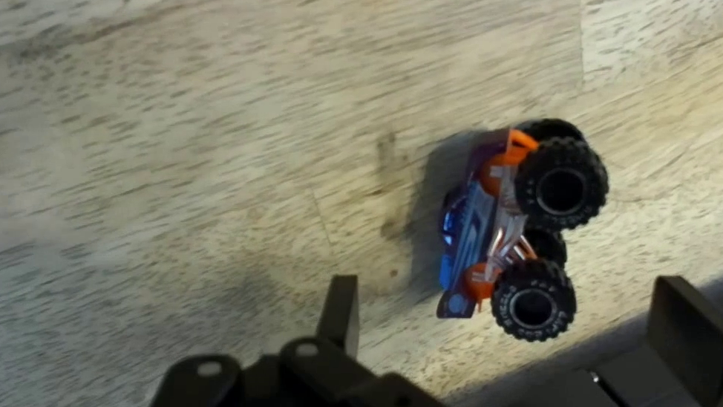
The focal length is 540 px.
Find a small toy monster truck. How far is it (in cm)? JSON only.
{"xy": [530, 194], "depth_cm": 16.0}
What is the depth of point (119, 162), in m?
0.153
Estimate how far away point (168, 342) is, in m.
0.179
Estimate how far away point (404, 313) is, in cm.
21.3
